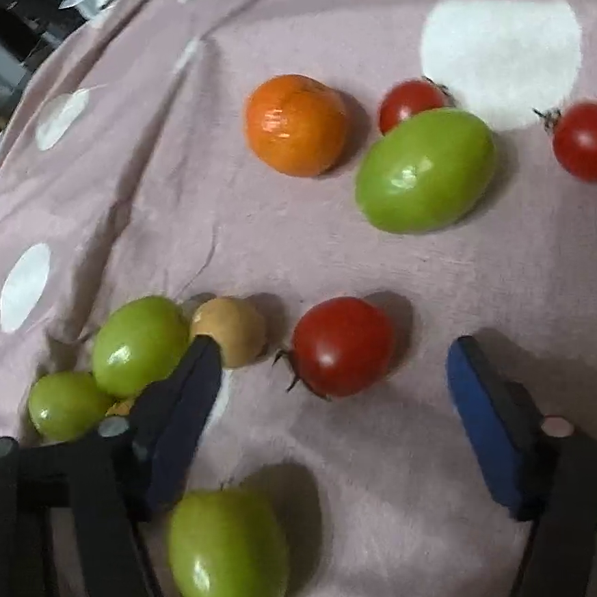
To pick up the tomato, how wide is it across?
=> 0.031 m
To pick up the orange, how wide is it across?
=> 0.043 m
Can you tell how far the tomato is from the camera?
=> 0.116 m
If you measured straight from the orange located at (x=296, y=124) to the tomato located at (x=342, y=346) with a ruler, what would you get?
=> 0.082 m
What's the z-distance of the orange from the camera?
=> 0.150 m
